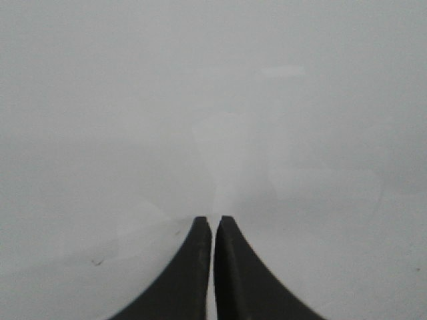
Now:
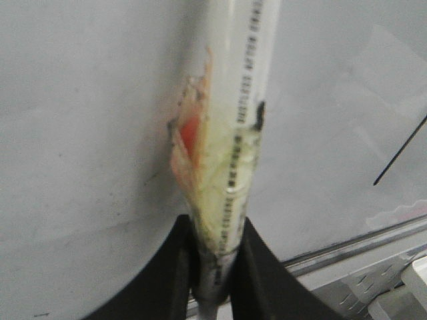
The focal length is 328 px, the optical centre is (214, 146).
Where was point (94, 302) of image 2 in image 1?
out of view
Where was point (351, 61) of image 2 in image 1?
out of view
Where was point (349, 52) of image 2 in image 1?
out of view
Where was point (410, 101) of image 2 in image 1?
out of view
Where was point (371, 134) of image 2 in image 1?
out of view
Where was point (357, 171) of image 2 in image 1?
out of view
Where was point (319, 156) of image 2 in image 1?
out of view
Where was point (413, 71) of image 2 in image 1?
out of view
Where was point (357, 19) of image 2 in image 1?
out of view
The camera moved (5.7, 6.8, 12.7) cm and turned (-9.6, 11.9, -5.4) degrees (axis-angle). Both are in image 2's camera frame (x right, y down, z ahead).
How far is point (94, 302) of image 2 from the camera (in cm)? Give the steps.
Same point in image 1: out of view, so can't triangulate
Estimated depth ~ 14.7 cm
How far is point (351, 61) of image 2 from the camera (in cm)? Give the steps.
Same point in image 1: out of view, so can't triangulate
Estimated depth ~ 11.8 cm
